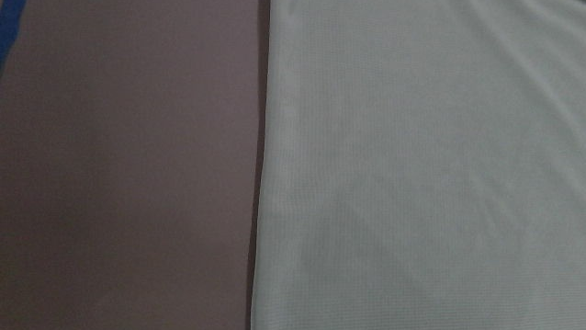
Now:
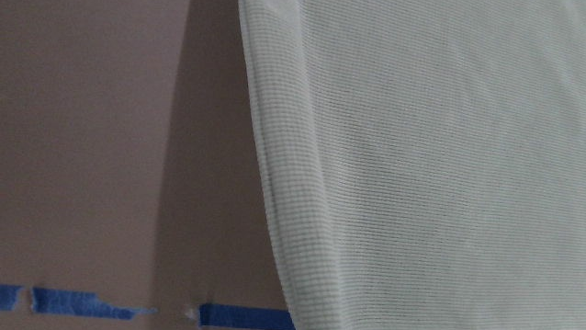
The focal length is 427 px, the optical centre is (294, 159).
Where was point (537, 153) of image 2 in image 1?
[559, 259]
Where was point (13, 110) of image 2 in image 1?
[118, 304]
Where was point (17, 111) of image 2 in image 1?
[121, 304]
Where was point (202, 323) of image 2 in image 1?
out of view
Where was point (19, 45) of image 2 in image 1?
[119, 246]
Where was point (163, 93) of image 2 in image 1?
[235, 266]
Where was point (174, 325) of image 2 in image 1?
out of view
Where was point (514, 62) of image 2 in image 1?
[528, 180]
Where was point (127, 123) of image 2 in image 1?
[208, 298]
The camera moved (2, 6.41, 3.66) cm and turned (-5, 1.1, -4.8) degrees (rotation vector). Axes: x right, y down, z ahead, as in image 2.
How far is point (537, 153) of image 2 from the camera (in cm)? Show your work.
Match in image 1: (559, 259)
Lens distortion: small
With the camera's turn undone = (559, 259) rotated by (5, -1.1, 4.8) degrees = (536, 240)
Disparity in y = 240 - 153 = 87 px
Pixels from centre = 240 - 159 = 81 px
Depth = (focal length · move down - pixels from centre · move ahead) / disparity = (427 · 6.41 - 81 · 3.66) / 87 = (2737.07 - 296.46) / 87 = 2440.61 / 87 = 28.1 cm
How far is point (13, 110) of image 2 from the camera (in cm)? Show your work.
Match in image 1: (118, 304)
Lens distortion: small
With the camera's turn undone = (118, 304) rotated by (5, -1.1, 4.8) degrees = (103, 249)
Disparity in y = 249 - 110 = 139 px
Pixels from centre = 249 - 159 = 90 px
Depth = (focal length · move down - pixels from centre · move ahead) / disparity = (427 · 6.41 - 90 · 3.66) / 139 = (2737.07 - 329.4) / 139 = 2407.67 / 139 = 17.3 cm
